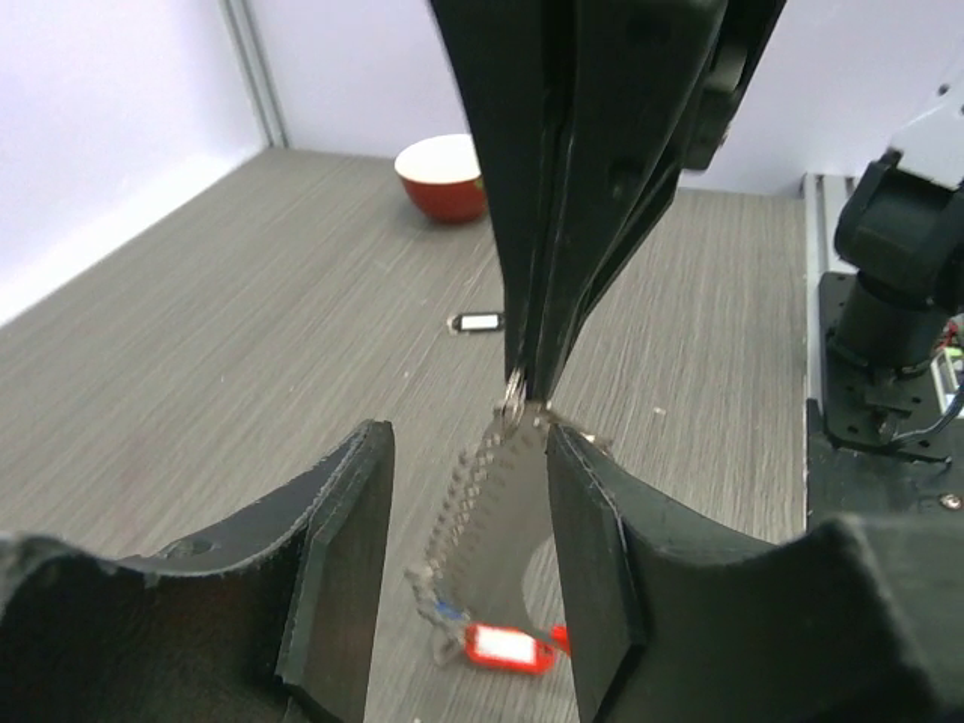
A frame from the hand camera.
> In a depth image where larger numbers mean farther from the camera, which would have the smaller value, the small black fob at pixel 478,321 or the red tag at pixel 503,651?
the red tag
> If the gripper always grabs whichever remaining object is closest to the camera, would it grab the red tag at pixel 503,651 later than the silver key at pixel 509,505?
yes
